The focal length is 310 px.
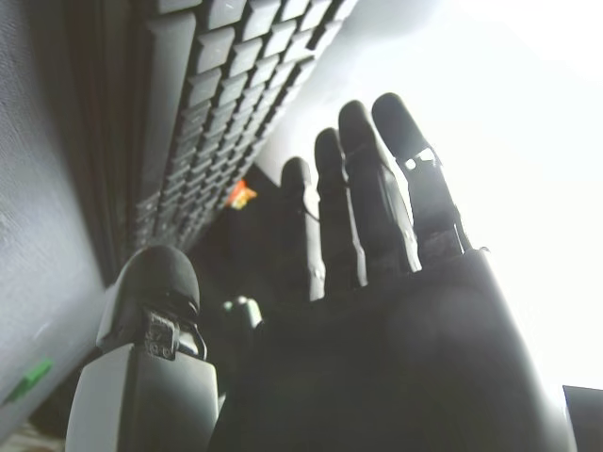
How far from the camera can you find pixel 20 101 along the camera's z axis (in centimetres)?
8.7

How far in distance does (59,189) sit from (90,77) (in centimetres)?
7.1

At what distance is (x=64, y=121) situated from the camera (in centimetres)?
10.8

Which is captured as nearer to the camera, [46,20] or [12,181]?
[46,20]

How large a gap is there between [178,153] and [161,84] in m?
0.06

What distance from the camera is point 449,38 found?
319mm

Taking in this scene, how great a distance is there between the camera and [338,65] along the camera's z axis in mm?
371

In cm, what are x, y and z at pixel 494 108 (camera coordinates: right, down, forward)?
(19.7, -15.1, 35.4)

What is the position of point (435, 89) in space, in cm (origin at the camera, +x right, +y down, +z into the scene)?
(13.1, -17.5, 35.9)

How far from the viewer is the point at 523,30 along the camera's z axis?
295 mm

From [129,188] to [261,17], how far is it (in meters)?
0.10

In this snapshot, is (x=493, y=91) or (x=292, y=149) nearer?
(x=493, y=91)

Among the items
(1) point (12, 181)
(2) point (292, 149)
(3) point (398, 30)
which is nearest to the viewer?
(1) point (12, 181)

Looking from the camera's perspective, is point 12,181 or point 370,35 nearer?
point 12,181

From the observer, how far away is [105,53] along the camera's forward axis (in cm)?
8.3

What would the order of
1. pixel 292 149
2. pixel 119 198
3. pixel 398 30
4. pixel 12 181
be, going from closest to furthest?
pixel 12 181 → pixel 119 198 → pixel 398 30 → pixel 292 149

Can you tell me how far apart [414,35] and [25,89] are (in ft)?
1.14

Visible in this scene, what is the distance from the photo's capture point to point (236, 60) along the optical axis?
123 mm

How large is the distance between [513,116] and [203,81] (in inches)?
14.23

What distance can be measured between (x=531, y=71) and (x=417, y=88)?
0.12m

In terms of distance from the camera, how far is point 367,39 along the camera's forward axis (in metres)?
0.34

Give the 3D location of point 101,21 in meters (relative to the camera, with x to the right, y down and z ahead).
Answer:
(-0.055, -0.054, 0.075)

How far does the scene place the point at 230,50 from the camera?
11.8cm
